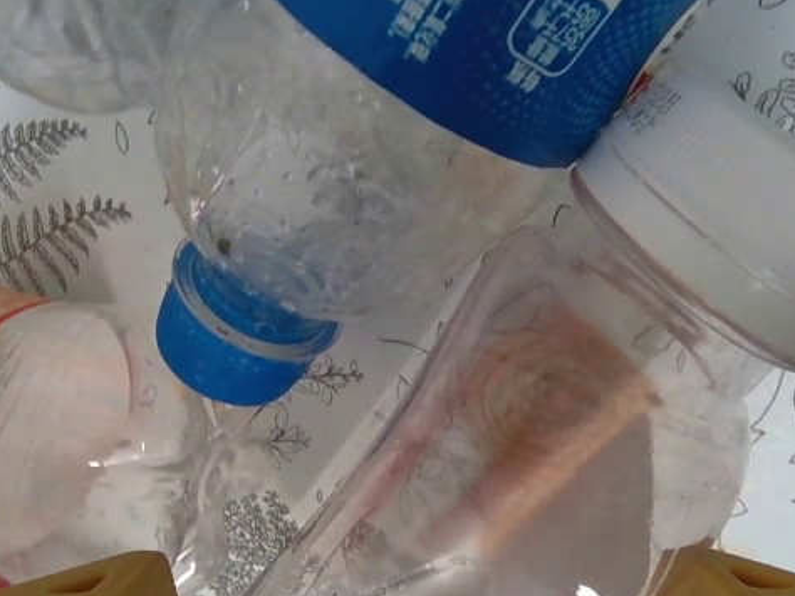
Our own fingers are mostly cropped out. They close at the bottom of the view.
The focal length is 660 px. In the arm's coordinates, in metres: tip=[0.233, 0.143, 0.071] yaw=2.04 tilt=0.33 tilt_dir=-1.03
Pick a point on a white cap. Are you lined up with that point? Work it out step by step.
White cap: pixel (742, 215)
Spot straight below the gripper: (506, 378)
Offset right in the image ≈ 0.033 m
Offset up in the image ≈ 0.052 m
Image right, in the arm's axes = (cos(yaw), sin(yaw)) = (cos(2.04), sin(2.04)) = (-0.452, 0.892)
Image up, in the arm's axes = (-sin(yaw), cos(yaw)) = (-0.892, -0.452)
Move = offset right * image right + offset up * image up = 0.033 * (-0.452, 0.892) + 0.052 * (-0.892, -0.452) = (-0.061, 0.006) m
New position = tip + move = (0.233, 0.143) + (-0.061, 0.006) = (0.172, 0.149) m
Distance to move = sqrt((-0.061)^2 + 0.006^2) = 0.061 m
Lined up (within 0.02 m)? 0.061 >= 0.02, so no
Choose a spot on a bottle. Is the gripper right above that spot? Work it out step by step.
Bottle: pixel (373, 106)
Spot straight below the gripper: (506, 378)
Offset right in the image ≈ -0.006 m
Offset up in the image ≈ 0.063 m
Image right, in the arm's axes = (cos(yaw), sin(yaw)) = (cos(2.04), sin(2.04)) = (-0.452, 0.892)
Image up, in the arm's axes = (-sin(yaw), cos(yaw)) = (-0.892, -0.452)
Move = offset right * image right + offset up * image up = -0.006 * (-0.452, 0.892) + 0.063 * (-0.892, -0.452) = (-0.053, -0.034) m
New position = tip + move = (0.233, 0.143) + (-0.053, -0.034) = (0.180, 0.109) m
Distance to move = sqrt((-0.053)^2 + (-0.034)^2) = 0.063 m
Lined up (within 0.02 m)? 0.063 >= 0.02, so no
